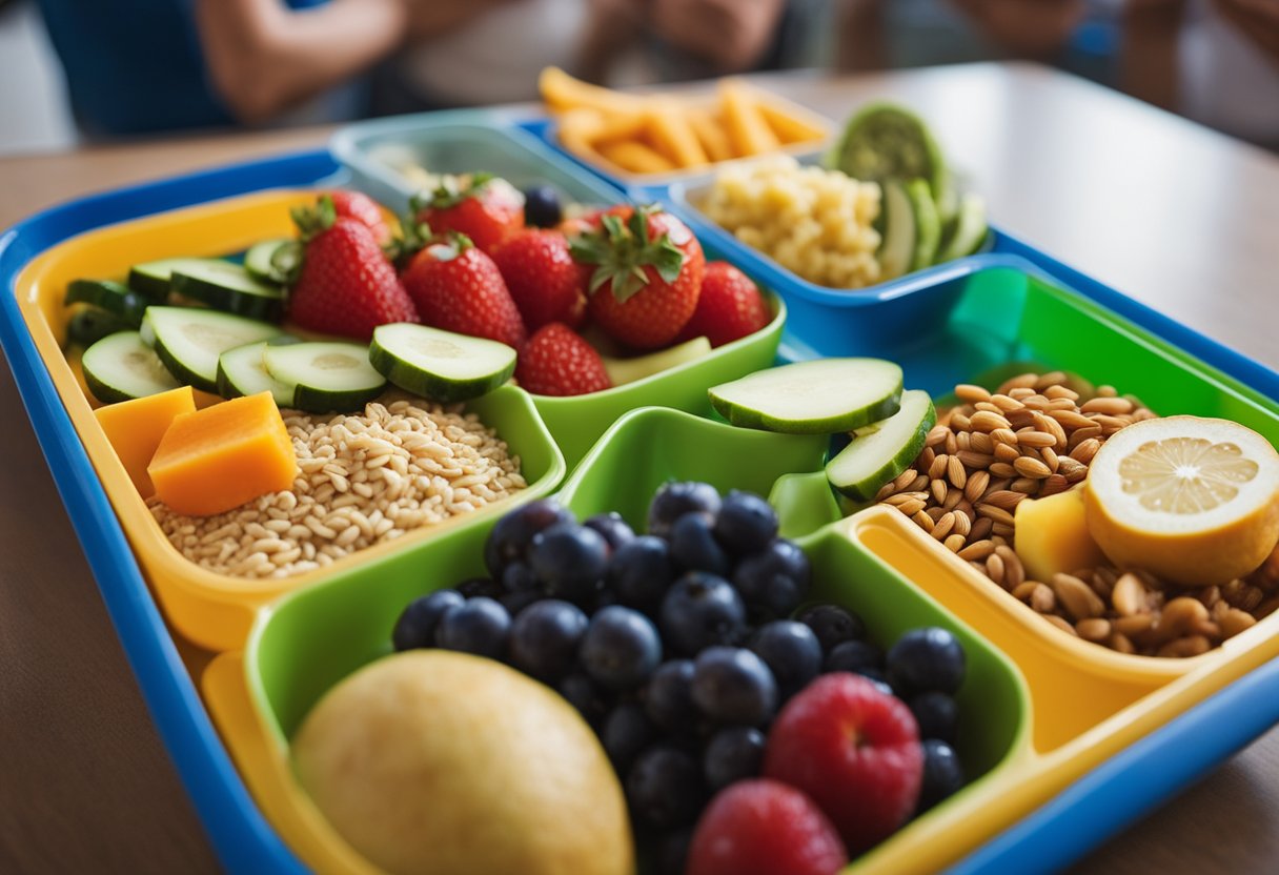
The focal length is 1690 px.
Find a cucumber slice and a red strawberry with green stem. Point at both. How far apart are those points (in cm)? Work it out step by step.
Cucumber slice: pixel (812, 397), depth ≈ 38.3 cm
Red strawberry with green stem: pixel (643, 276), depth ≈ 39.8 cm
Offset across the image ≈ 4.8 cm
Depth offset = 39.8 - 38.3 = 1.5 cm
Total distance = √(offset across the image² + depth offset²) = √(4.8² + 1.5²) = 5.0 cm
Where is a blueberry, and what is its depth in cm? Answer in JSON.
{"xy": [520, 532], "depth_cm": 31.8}
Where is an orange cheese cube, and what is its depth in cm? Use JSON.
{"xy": [224, 456], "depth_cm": 34.5}
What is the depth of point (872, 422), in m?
0.377
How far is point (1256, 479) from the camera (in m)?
0.342
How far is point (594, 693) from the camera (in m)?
0.302
